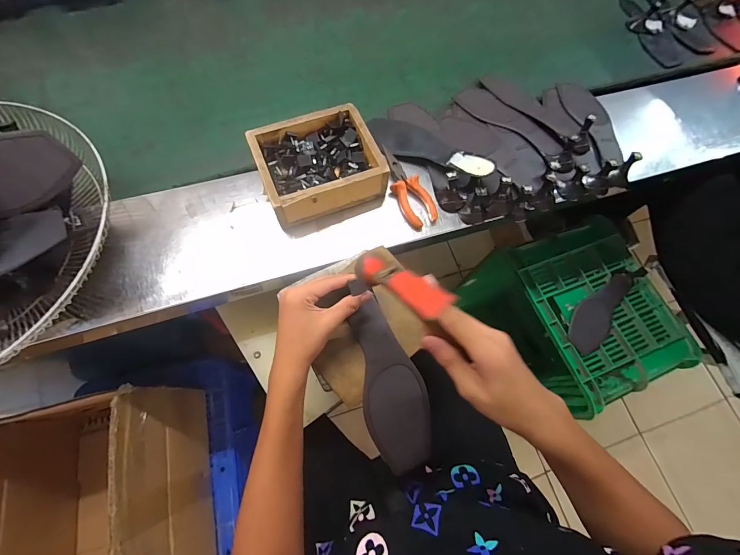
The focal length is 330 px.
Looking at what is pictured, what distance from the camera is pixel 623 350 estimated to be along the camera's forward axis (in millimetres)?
709

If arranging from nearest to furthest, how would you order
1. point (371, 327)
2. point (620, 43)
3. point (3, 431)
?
point (371, 327)
point (3, 431)
point (620, 43)

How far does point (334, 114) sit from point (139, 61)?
453mm

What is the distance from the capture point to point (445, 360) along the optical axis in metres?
0.300

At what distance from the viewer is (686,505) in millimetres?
1141

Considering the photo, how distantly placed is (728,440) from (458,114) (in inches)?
64.23

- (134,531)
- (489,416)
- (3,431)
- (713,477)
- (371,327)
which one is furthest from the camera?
(713,477)

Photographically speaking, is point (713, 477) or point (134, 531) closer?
point (134, 531)

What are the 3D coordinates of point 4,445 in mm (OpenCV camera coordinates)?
(-718, 330, 639)

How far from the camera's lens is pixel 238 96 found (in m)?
0.643

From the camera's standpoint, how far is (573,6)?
0.763 meters

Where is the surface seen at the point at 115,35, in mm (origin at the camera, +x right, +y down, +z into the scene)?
(-527, -501, 674)

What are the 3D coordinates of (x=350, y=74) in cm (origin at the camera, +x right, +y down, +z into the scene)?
(-3.9, -41.8, 66.8)

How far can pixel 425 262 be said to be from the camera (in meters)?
1.429

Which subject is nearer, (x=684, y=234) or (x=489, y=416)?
(x=489, y=416)

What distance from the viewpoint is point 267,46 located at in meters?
0.677

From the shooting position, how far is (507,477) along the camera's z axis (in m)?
0.457

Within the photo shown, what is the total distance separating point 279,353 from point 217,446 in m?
0.662

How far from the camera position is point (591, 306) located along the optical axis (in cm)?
73.3

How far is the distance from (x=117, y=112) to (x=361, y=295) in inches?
23.52

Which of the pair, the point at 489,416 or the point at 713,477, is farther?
the point at 713,477

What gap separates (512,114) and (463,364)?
516mm

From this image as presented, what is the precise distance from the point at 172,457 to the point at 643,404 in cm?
157.0
